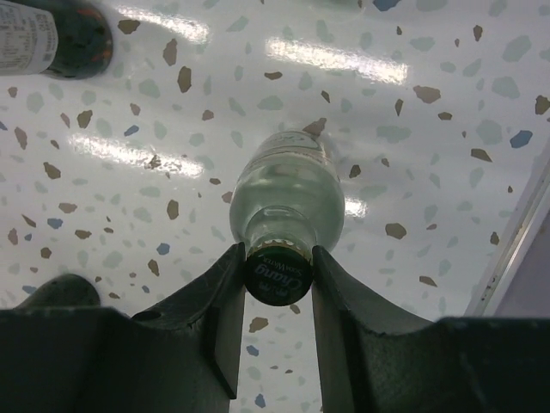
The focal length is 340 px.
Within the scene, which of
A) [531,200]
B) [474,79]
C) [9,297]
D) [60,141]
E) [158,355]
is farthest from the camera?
[9,297]

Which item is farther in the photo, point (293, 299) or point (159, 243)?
point (159, 243)

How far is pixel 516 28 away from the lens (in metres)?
0.236

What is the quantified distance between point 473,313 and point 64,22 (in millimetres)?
411

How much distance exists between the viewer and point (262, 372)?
1.243 feet

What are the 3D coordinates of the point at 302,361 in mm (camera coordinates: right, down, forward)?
(22, 163, 365)

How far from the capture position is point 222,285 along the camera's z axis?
0.097 metres

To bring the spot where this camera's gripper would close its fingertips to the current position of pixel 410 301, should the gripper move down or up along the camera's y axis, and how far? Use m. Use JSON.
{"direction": "down", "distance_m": 0.068}

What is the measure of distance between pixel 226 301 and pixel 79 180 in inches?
12.26

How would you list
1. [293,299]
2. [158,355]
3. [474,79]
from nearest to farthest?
[158,355]
[293,299]
[474,79]

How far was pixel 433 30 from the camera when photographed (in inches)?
9.58

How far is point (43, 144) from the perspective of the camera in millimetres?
322

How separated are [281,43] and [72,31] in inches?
5.92

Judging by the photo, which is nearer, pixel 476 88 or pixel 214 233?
pixel 476 88

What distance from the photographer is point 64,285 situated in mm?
356

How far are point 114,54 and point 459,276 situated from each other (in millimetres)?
359

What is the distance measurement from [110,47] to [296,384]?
1.242 ft

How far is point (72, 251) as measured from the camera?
36.1cm

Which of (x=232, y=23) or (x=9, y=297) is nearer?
(x=232, y=23)

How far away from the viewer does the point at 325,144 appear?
283mm

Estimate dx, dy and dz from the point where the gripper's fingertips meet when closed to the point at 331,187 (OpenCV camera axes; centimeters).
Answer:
(2.7, -3.0, 2.5)

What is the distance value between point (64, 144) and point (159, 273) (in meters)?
0.155

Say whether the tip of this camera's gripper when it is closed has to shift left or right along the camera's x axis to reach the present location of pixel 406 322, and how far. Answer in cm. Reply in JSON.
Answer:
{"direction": "right", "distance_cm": 1.6}

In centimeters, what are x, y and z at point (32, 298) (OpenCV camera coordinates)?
(-24.8, 8.7, 33.2)

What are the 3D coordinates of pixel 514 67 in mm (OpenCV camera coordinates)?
(170, -105, 243)

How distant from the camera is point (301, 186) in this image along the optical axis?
16.4 centimetres

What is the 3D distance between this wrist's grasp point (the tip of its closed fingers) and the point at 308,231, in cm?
1.6
